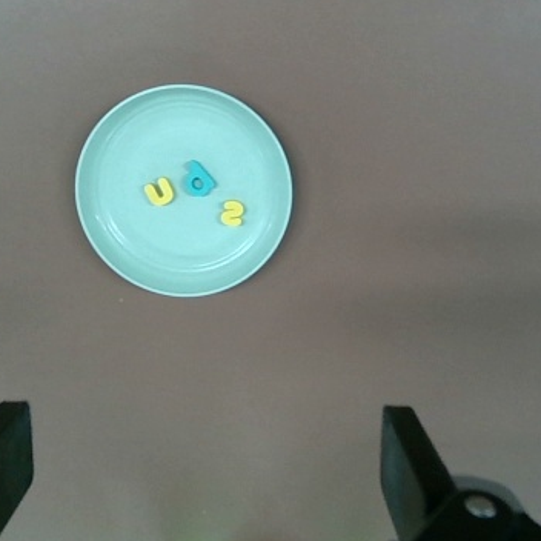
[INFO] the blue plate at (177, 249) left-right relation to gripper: left
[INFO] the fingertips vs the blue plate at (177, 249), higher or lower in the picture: lower
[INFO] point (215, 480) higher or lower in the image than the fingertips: lower
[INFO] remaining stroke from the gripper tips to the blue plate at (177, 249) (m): 0.41
